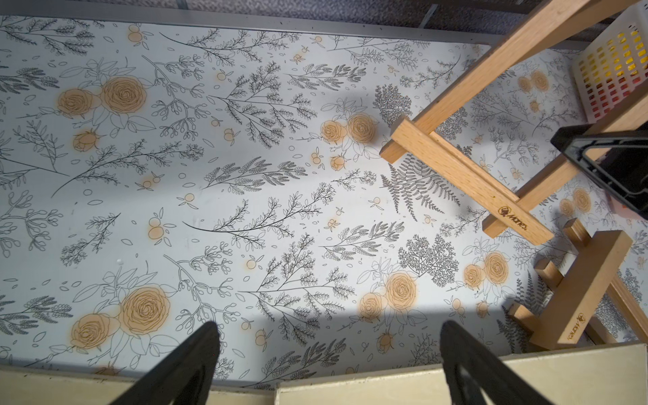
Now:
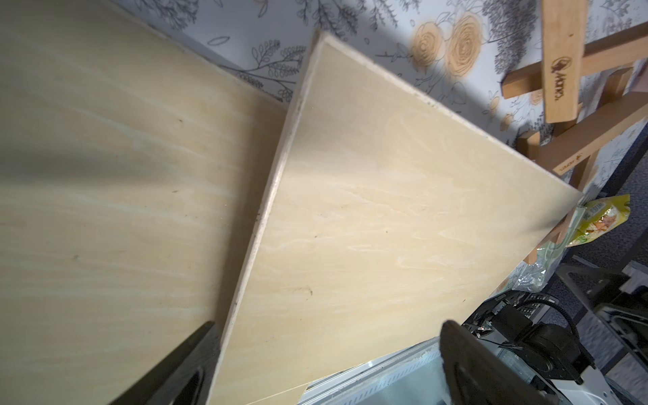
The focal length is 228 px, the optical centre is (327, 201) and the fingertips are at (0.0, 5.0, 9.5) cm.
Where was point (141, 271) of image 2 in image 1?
out of view
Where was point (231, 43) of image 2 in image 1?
[250, 371]
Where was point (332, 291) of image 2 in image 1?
out of view
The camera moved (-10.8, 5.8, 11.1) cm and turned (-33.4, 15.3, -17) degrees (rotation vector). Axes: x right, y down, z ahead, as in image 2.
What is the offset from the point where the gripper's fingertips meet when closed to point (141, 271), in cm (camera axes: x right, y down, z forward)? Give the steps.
Match in image 1: out of view, so can't triangulate
Depth by eye ≈ 13.9 cm
Right of the camera ≈ -11.4 cm
Down from the camera ≈ 4.1 cm
Offset = (right, down, depth) - fingertips = (-11.4, 4.1, 13.9) - (0.0, 5.0, 9.5) = (-11.4, -0.9, 4.4) cm
If I closed now, would that point be between the fingertips? no
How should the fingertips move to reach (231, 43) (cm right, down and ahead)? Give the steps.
Match in image 1: (250, 371)
Lens distortion: small, but non-square pixels can throw off triangulation
Depth by eye ≈ 11.6 cm
Right of the camera ≈ -4.9 cm
Down from the camera ≈ -7.6 cm
Offset = (right, down, depth) - fingertips = (-4.9, -7.6, 11.6) - (0.0, 5.0, 9.5) = (-4.9, -12.6, 2.1) cm
If I closed now, would that point be between the fingertips? no
